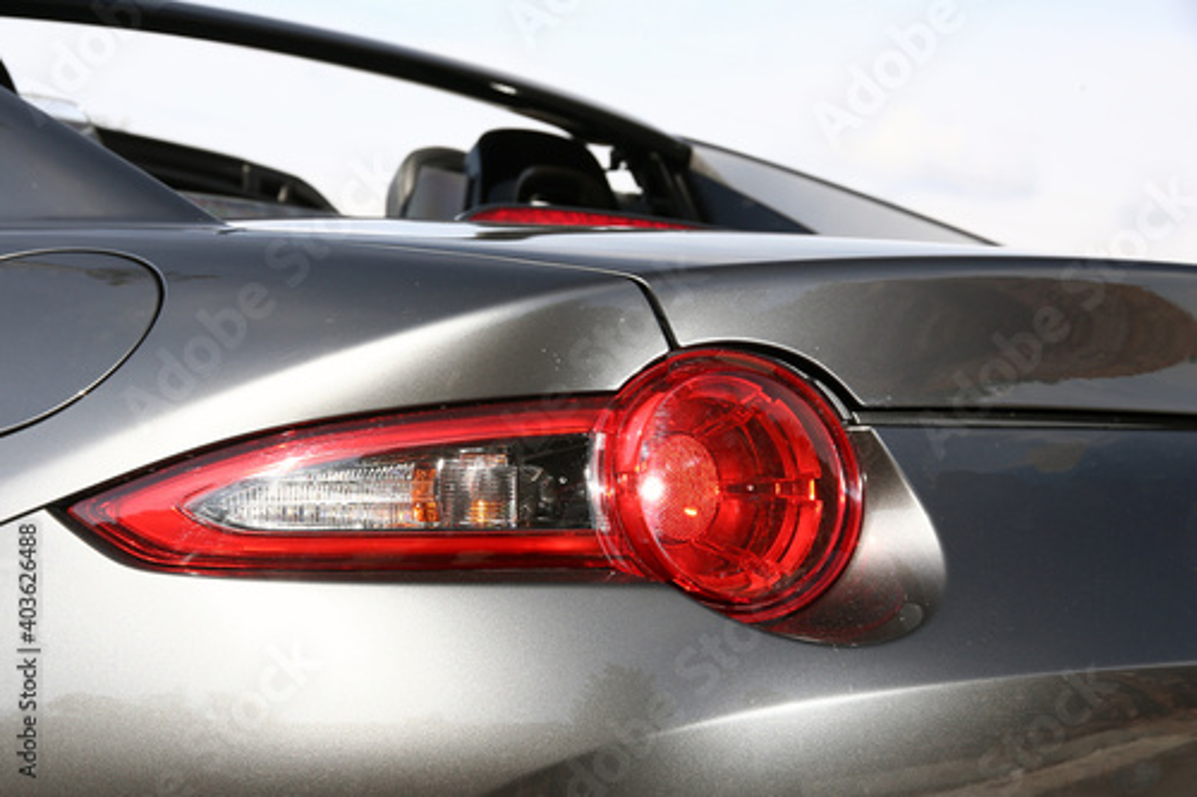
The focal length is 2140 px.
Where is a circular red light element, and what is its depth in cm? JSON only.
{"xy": [731, 482], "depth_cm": 103.5}
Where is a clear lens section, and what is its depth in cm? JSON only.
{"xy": [415, 491], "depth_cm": 103.0}
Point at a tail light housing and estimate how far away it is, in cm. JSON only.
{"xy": [530, 494], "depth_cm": 103.1}
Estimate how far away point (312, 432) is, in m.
1.017
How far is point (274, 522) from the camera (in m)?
1.027
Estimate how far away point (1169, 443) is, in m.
1.076
